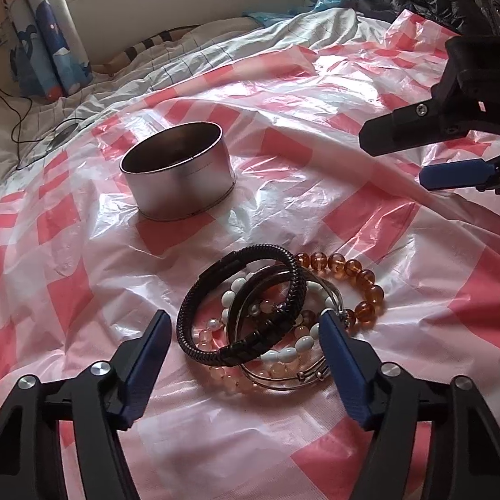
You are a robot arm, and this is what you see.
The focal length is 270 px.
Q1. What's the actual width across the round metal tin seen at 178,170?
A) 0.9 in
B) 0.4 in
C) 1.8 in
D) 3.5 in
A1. D

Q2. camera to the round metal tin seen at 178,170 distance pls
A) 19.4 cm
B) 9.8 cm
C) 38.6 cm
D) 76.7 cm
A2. A

